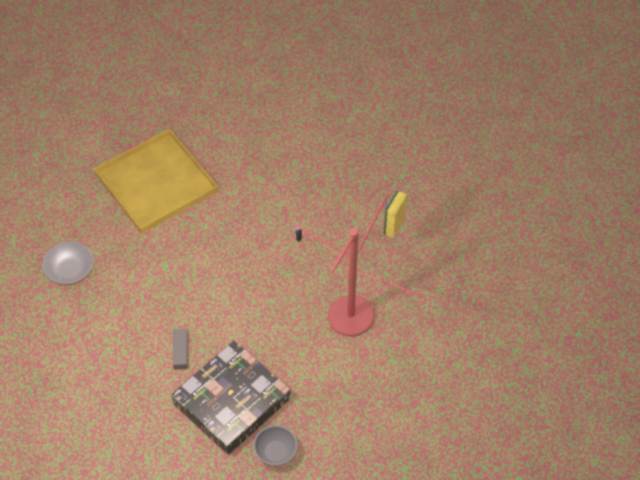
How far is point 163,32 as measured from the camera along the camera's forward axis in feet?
11.398

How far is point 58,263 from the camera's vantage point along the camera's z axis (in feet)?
9.925

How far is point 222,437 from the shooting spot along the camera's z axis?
2709 millimetres

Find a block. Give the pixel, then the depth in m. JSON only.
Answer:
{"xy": [180, 349], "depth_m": 2.865}

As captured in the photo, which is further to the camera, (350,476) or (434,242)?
(434,242)

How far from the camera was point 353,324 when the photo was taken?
2915 mm

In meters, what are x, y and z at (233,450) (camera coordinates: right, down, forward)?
(-0.190, 0.463, 2.743)

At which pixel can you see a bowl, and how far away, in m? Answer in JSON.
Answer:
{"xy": [68, 262], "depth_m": 3.028}

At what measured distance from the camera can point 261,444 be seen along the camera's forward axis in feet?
8.995

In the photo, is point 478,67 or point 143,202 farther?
point 478,67

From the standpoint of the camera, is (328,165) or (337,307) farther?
(328,165)

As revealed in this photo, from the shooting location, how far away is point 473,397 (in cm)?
282.1

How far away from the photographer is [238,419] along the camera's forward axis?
2.734 meters

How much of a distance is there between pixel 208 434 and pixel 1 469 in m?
0.456

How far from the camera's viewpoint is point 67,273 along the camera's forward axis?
300.9 cm

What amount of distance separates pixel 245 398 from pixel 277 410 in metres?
0.084

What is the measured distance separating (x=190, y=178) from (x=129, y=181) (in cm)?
15.5

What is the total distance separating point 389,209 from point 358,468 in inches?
23.29

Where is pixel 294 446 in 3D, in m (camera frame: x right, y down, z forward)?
(-0.056, 0.452, 2.725)
